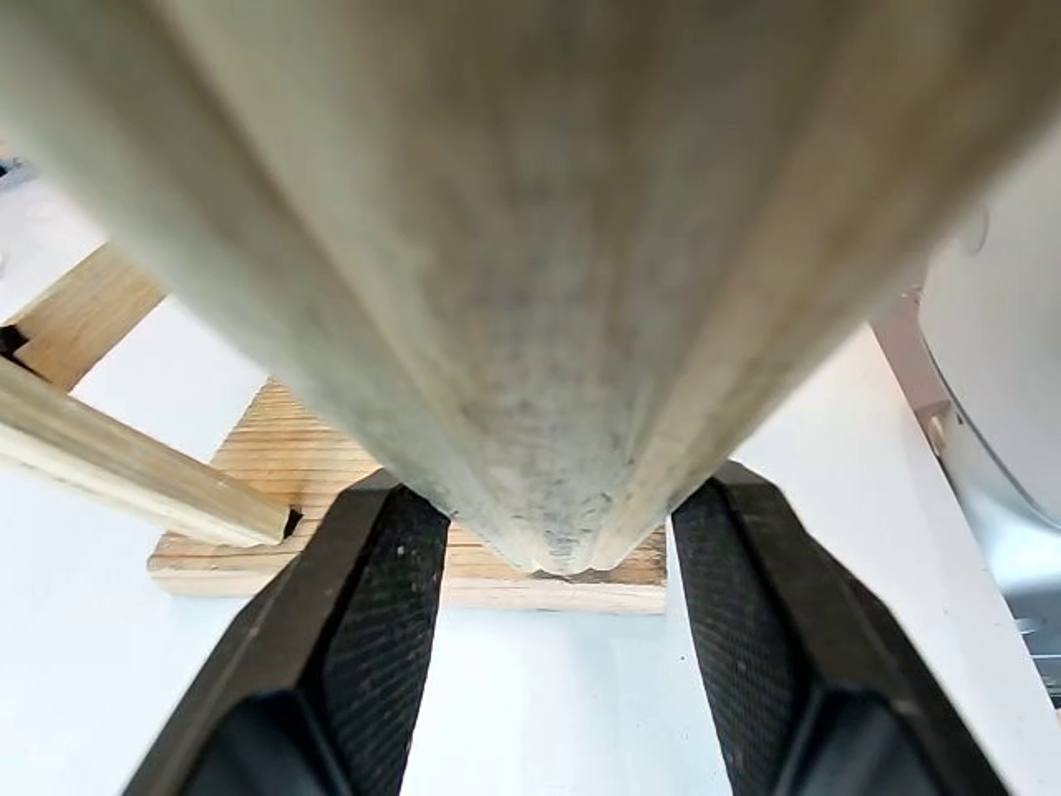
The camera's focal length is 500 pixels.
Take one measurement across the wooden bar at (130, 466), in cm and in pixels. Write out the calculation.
Actual size ≈ 2.5 cm
Edges: (112, 503), (147, 436)
Size in pixels = √((147 − 112)² + (503 − 436)²) = 76 px
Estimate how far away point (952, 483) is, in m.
0.243
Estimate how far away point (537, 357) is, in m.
0.048
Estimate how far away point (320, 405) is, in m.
0.058
